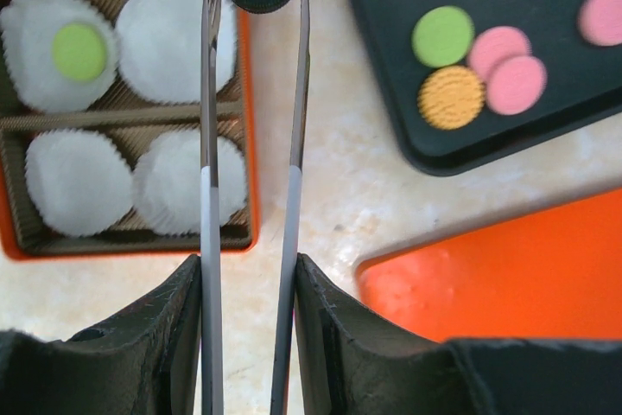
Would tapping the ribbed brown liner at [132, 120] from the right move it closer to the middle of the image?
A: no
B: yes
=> A
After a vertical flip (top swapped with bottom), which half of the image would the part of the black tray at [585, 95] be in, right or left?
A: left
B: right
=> B
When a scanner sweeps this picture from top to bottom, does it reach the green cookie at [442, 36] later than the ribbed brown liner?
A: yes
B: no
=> B
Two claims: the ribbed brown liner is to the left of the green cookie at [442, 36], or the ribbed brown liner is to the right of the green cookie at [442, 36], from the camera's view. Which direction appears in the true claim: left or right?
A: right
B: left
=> B
